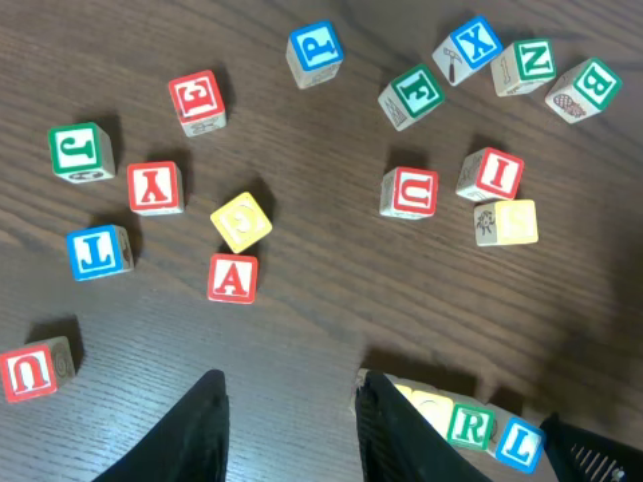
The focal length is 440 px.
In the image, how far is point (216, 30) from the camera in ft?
1.03

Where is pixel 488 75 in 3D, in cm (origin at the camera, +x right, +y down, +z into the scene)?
(12.9, -12.9, 34.7)

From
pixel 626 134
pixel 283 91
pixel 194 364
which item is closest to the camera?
pixel 194 364

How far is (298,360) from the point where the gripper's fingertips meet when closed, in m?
0.22

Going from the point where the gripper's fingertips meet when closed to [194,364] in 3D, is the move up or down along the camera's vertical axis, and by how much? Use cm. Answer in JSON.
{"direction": "down", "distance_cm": 5.3}

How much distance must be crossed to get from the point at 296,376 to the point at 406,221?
139 mm

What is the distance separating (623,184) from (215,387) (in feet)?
1.28

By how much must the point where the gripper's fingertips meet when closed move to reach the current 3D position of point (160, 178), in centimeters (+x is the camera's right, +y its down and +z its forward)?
(-9.5, -7.3, 17.6)

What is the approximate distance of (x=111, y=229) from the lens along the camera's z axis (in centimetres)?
26.5

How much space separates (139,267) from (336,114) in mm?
180

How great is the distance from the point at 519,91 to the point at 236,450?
1.111ft

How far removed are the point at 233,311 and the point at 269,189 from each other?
91 mm

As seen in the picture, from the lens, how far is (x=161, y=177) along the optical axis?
0.27 metres

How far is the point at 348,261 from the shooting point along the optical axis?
0.32 m

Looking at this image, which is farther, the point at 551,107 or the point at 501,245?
the point at 551,107

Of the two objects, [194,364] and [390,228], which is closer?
[194,364]

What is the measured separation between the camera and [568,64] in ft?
1.18

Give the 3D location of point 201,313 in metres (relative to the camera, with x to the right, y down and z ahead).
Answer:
(-0.085, 0.051, 0.301)

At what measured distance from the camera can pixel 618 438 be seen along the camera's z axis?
13.82 inches

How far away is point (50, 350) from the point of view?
25.7 cm

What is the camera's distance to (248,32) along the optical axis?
317mm

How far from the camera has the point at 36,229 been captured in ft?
0.93

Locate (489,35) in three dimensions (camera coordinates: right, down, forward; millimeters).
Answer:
(118, -145, 315)

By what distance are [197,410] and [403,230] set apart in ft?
0.89

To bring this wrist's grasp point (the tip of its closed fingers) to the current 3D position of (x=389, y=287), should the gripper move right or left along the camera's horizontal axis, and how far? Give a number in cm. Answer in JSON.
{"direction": "right", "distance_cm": 5.7}

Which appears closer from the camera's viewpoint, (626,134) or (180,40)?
(180,40)

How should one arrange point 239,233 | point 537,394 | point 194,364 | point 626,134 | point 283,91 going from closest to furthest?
point 239,233, point 194,364, point 283,91, point 537,394, point 626,134
